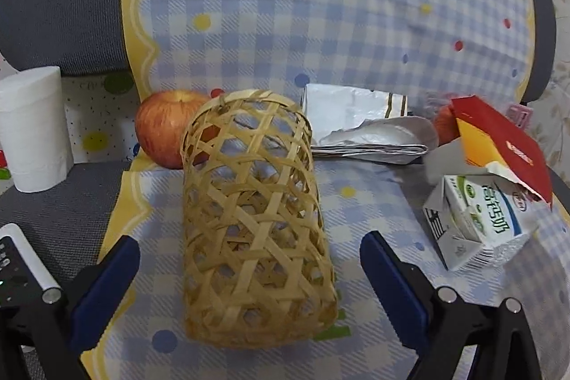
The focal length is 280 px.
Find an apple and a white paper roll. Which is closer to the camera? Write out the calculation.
Apple: pixel (164, 115), depth ≈ 21.6 cm
White paper roll: pixel (27, 101), depth ≈ 16.8 cm
Compare the depths: 16.8 < 21.6
Closer to the camera: white paper roll
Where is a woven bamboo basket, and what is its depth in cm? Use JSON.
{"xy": [255, 261], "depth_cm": 10.0}
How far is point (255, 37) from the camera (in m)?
0.23
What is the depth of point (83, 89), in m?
0.36
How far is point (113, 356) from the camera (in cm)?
11.7
